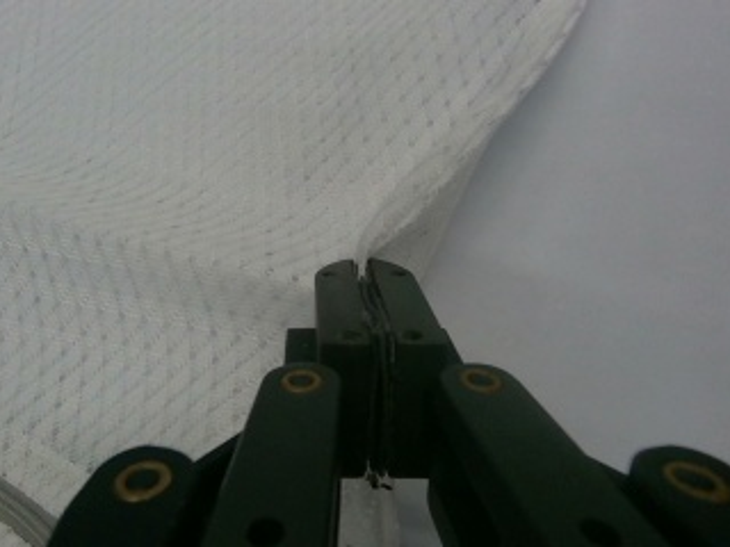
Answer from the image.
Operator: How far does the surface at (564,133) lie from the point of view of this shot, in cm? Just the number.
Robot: 15.9
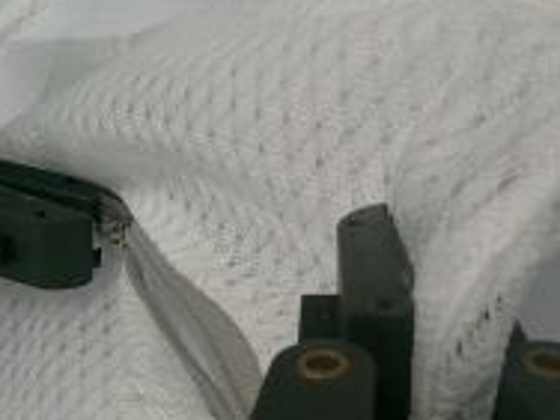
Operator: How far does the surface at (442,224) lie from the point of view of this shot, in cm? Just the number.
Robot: 9.1
